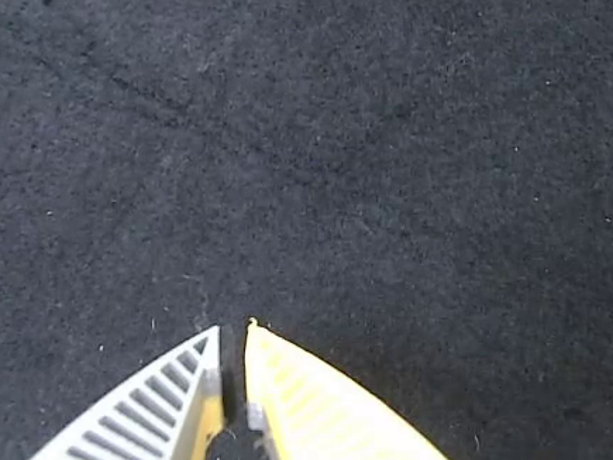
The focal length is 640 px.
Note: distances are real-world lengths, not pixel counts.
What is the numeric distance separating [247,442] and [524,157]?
0.119 metres

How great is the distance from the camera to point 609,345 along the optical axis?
0.190 metres

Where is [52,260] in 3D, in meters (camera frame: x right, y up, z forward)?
(-0.068, -0.008, 0.169)

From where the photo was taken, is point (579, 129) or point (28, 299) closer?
point (28, 299)

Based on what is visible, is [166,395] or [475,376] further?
[475,376]

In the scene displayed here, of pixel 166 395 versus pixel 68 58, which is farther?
pixel 68 58

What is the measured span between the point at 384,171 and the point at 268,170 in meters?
0.035

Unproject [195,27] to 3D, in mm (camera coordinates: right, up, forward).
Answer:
(-34, 62, 195)

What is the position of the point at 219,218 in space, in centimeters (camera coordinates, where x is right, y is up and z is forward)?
(-2.5, 0.3, 18.0)

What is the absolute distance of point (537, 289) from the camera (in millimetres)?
191

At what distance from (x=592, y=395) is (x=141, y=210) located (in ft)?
0.448

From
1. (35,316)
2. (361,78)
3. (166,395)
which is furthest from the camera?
(361,78)

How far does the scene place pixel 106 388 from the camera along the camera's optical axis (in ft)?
0.532

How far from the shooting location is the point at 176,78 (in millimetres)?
189

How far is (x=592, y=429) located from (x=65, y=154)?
165 mm

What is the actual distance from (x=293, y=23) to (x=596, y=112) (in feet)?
0.327

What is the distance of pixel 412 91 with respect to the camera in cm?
20.1

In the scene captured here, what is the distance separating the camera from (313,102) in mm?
195

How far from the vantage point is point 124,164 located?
18.0 cm

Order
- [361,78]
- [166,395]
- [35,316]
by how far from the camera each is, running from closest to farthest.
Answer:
[166,395], [35,316], [361,78]

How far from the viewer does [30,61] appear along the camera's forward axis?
0.601 ft

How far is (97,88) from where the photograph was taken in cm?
18.4

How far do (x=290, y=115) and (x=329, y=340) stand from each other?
0.222ft
